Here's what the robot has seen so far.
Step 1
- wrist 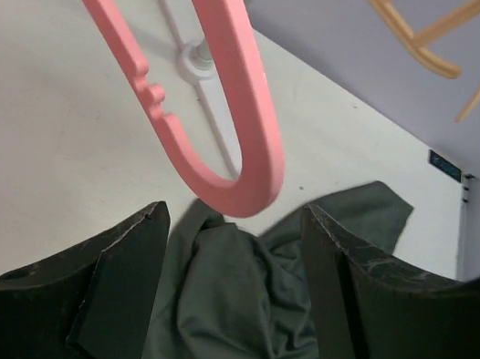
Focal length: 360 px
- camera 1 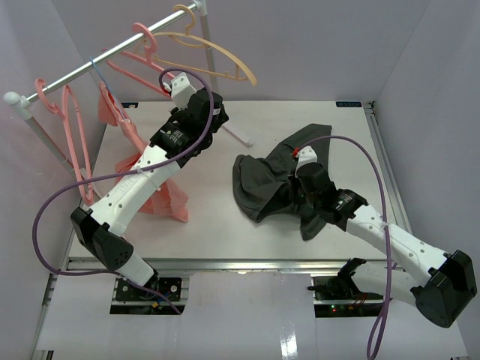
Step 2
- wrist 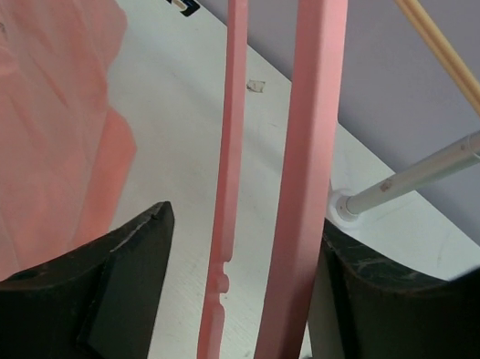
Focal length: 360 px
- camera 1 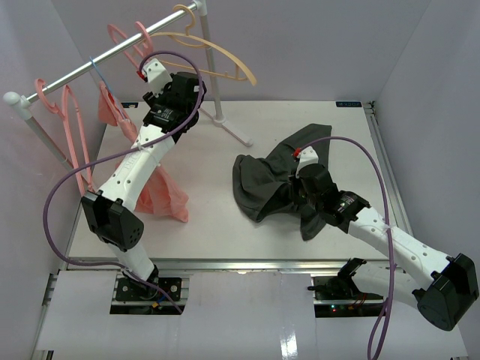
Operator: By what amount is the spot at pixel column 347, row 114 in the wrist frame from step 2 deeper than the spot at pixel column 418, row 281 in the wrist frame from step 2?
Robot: roughly 48.9 cm
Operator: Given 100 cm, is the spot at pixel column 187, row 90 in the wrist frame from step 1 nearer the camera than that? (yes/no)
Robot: yes
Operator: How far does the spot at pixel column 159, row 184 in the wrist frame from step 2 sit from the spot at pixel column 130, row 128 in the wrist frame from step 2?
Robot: roughly 8.7 cm
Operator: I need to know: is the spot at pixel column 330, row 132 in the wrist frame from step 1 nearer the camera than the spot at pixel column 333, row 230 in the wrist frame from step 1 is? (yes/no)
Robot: no
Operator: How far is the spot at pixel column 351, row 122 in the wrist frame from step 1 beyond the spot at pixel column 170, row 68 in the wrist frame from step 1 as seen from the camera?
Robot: roughly 13.7 cm
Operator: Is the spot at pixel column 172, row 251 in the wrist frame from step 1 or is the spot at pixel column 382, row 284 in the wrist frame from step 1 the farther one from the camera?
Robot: the spot at pixel column 172, row 251 in the wrist frame from step 1
